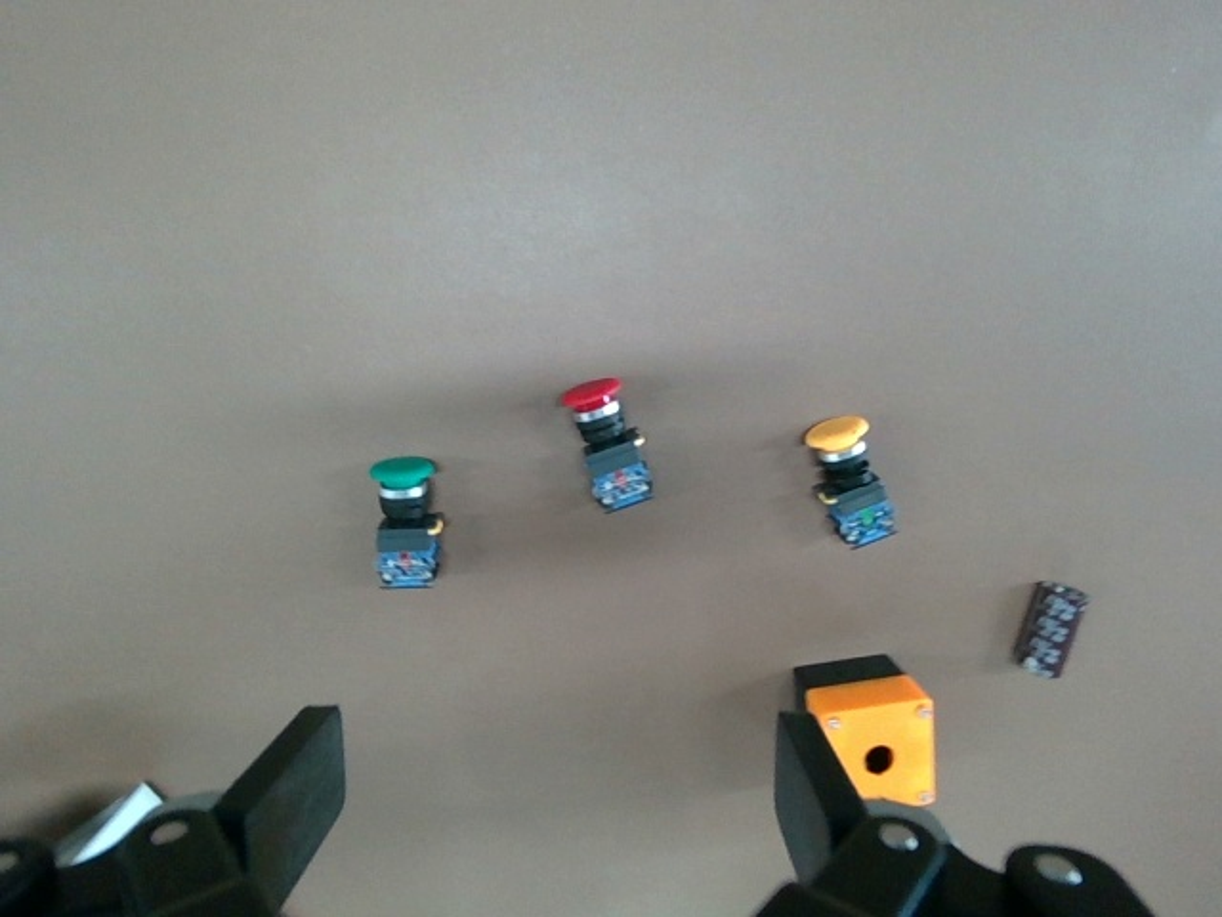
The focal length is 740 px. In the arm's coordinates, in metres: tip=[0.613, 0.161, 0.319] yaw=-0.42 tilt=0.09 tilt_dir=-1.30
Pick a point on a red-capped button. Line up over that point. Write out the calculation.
Red-capped button: pixel (596, 392)
Where the gripper would land: (565, 463)
Error right in the image ≈ 0.020 m
Error up in the image ≈ 0.047 m
Image right, in the arm's axes = (cos(yaw), sin(yaw)) = (cos(-0.42), sin(-0.42)) = (0.913, -0.408)
Image up, in the arm's axes = (-sin(yaw), cos(yaw)) = (0.408, 0.913)
Move = error right × image right + error up × image up = 0.020 × (0.913, -0.408) + 0.047 × (0.408, 0.913) = (0.037, 0.035) m
Goal = tip + move = (0.613, 0.161) + (0.037, 0.035) = (0.650, 0.196) m
Distance to move = √(0.037² + 0.035²) = 0.051 m
Lined up before moving (within 0.02 m)? 0.051 ≥ 0.02, so no
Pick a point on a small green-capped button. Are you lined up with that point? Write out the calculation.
Small green-capped button: pixel (405, 472)
Where the gripper would land: (565, 463)
Error right in the image ≈ -0.098 m
Error up in the image ≈ 0.000 m
Image right, in the arm's axes = (cos(yaw), sin(yaw)) = (cos(-0.42), sin(-0.42)) = (0.913, -0.408)
Image up, in the arm's axes = (-sin(yaw), cos(yaw)) = (0.408, 0.913)
Move = error right × image right + error up × image up = -0.098 × (0.913, -0.408) + 0.000 × (0.408, 0.913) = (-0.089, 0.040) m
Goal = tip + move = (0.613, 0.161) + (-0.089, 0.040) = (0.524, 0.201) m
Distance to move = √((-0.089)² + 0.040²) = 0.098 m
Lined up (within 0.02 m)? 0.098 ≥ 0.02, so no
